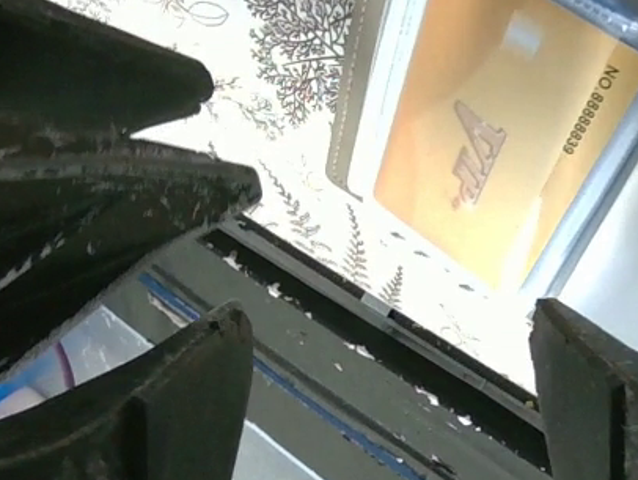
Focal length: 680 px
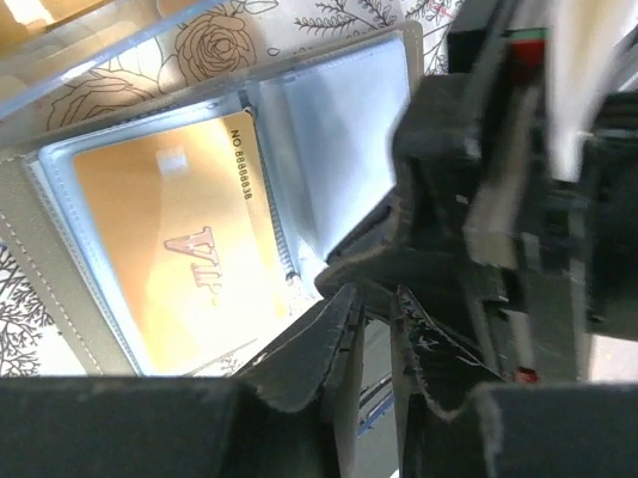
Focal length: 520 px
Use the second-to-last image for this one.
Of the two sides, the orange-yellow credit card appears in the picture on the right.
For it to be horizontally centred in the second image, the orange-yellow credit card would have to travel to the right.
